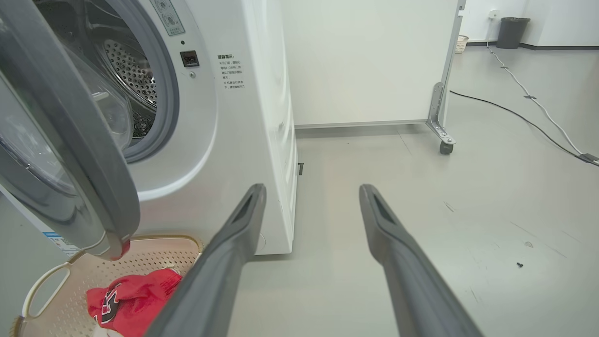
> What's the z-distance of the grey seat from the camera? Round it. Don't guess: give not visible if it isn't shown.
not visible
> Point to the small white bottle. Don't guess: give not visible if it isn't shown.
not visible
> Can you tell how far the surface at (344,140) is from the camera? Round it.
1.10 metres.
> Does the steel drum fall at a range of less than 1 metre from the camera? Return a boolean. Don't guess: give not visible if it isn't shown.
True
